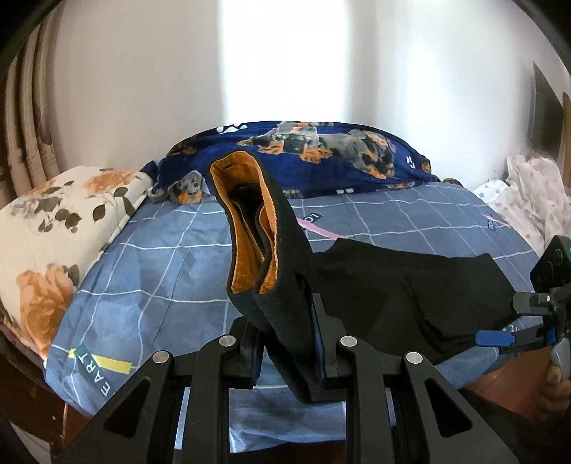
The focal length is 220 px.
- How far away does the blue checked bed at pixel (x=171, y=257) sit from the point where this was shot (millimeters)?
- The range from the camera to the blue checked bed at pixel (x=171, y=257) is 366 mm.
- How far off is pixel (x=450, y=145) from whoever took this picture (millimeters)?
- The camera sees pixel (x=450, y=145) at a depth of 676 mm.
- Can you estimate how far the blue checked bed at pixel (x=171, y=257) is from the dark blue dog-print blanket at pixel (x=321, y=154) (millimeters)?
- Measured in 3D, the distance from the dark blue dog-print blanket at pixel (x=321, y=154) to the blue checked bed at pixel (x=171, y=257) is 415 mm.
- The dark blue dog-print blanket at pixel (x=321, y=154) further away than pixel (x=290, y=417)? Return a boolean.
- True
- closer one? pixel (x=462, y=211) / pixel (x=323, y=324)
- Between pixel (x=323, y=324) and pixel (x=462, y=211), the nearer to the camera turns out to be pixel (x=323, y=324).
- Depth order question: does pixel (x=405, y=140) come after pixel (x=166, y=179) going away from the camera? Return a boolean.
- True
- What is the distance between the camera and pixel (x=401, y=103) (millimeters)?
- From the viewpoint of this photo, pixel (x=401, y=103) is 582 mm away.
